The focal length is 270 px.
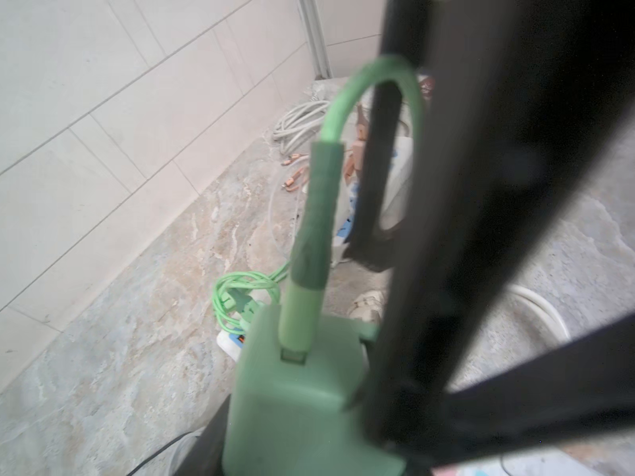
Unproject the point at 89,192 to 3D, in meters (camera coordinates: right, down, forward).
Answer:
(-0.377, -0.069, 0.418)

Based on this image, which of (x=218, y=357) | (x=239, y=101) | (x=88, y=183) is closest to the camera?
(x=218, y=357)

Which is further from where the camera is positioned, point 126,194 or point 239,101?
point 239,101

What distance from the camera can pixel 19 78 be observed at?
1.106ft

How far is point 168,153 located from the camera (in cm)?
50.1

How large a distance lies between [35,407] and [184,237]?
0.944ft

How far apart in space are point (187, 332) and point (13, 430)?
0.260 m

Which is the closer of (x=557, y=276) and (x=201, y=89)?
(x=557, y=276)

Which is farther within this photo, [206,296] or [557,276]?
[206,296]

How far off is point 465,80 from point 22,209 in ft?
1.819

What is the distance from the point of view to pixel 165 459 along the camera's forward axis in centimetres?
22.9

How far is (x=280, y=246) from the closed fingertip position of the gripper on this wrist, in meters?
0.278

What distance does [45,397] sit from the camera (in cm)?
31.9

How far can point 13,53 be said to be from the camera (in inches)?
13.02

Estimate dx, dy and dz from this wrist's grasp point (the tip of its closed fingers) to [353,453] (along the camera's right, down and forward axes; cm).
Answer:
(1.5, -1.7, -4.0)

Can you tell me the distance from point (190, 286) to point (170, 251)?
109 millimetres

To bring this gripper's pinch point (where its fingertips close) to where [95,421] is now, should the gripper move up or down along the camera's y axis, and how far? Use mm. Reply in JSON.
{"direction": "down", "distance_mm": 140}

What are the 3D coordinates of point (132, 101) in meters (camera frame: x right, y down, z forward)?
(-0.314, -0.215, 0.441)

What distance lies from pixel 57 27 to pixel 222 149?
0.285m

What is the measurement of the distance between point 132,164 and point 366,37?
572mm

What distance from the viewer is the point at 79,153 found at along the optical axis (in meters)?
0.399

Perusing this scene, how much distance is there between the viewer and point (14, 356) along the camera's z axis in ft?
1.238

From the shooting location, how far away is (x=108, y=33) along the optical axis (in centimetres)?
40.1

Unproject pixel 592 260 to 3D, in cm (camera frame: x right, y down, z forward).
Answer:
(22.8, 1.9, 23.8)

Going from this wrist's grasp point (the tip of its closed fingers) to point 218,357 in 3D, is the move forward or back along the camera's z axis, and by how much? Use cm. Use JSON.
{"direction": "forward", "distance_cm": 19.0}

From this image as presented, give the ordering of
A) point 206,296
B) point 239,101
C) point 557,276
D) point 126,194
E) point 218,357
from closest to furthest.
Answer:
point 557,276 → point 218,357 → point 206,296 → point 126,194 → point 239,101

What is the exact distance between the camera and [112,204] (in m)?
0.446
